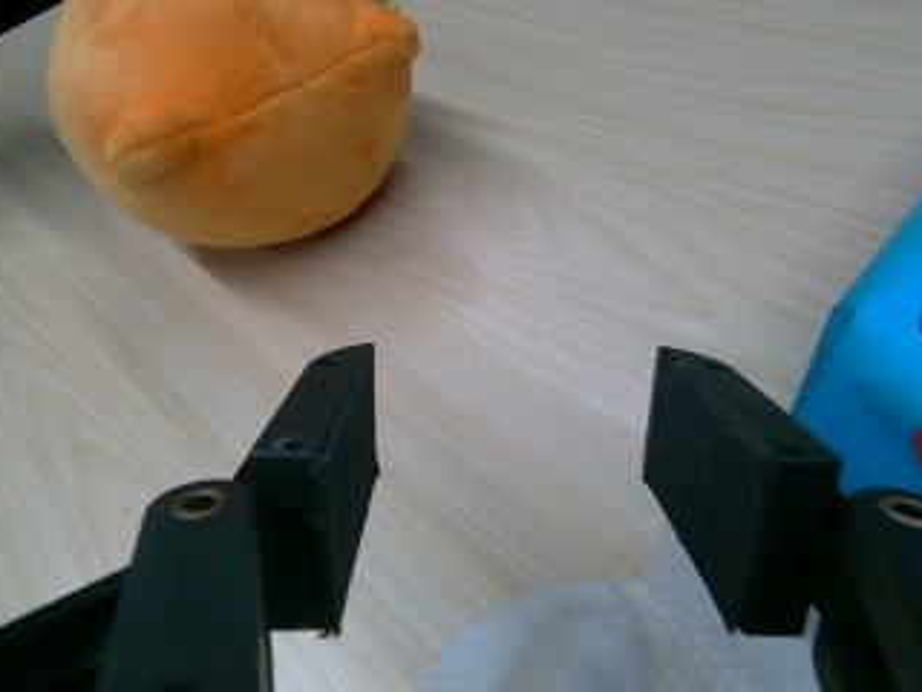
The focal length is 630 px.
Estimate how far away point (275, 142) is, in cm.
20.9
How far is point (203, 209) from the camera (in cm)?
21.6
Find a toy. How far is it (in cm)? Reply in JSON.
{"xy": [229, 102], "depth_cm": 19.8}
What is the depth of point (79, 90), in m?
0.202
